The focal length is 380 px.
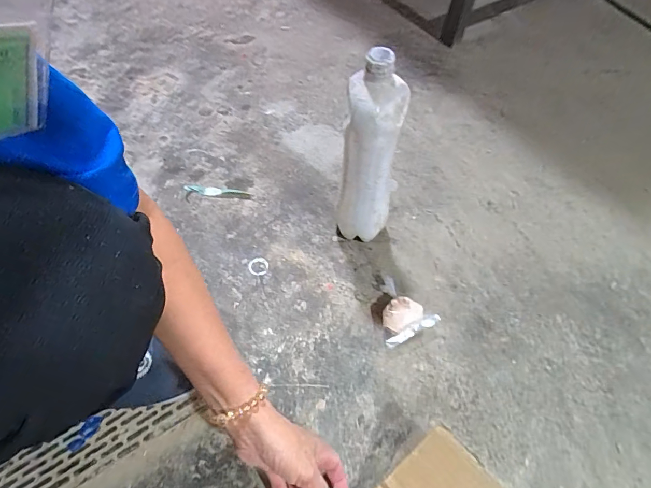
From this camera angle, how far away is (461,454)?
1.303 feet

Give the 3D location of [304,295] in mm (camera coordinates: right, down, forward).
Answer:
(-30, 74, 554)

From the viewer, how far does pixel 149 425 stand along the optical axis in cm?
44.6

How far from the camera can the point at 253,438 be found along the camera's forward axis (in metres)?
0.343

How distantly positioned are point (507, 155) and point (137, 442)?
0.738 metres

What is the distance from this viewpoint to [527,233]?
0.630 meters

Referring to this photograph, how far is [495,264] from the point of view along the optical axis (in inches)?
23.19

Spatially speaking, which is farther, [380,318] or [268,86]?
[268,86]

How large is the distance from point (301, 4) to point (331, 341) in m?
0.863

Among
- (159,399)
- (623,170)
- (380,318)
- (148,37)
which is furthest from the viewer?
(148,37)

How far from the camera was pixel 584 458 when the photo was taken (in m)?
0.446

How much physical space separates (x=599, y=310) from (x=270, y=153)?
583mm

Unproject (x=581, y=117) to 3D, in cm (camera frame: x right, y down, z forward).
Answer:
(53.6, -26.5, 79.8)

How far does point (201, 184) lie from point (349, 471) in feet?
1.582

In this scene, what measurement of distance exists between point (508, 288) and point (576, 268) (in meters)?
0.127

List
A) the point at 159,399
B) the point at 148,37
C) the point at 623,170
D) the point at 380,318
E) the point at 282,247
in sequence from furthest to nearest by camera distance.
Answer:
1. the point at 148,37
2. the point at 623,170
3. the point at 282,247
4. the point at 380,318
5. the point at 159,399

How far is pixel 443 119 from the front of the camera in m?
0.771

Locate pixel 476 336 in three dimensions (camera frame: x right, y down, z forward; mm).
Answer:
(208, 128, 527)

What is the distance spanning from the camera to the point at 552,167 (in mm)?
728

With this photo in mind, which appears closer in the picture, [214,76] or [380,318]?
[380,318]

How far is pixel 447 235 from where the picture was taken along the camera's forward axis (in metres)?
0.615

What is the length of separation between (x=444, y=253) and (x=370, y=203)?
0.163 meters

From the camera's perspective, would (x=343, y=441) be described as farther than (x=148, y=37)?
No
